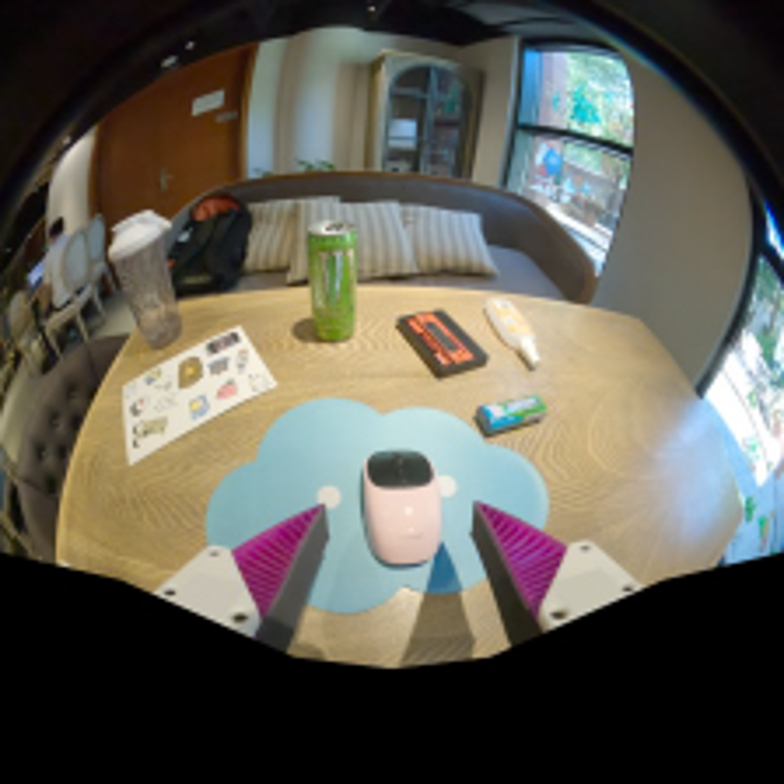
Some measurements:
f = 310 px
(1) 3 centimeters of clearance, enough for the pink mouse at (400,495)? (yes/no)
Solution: no
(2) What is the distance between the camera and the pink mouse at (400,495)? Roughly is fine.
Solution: In camera coordinates, the pink mouse at (400,495) has a depth of 0.23 meters.
